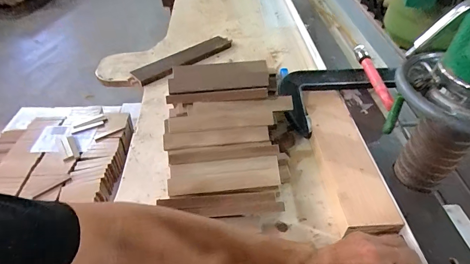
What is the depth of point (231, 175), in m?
0.48
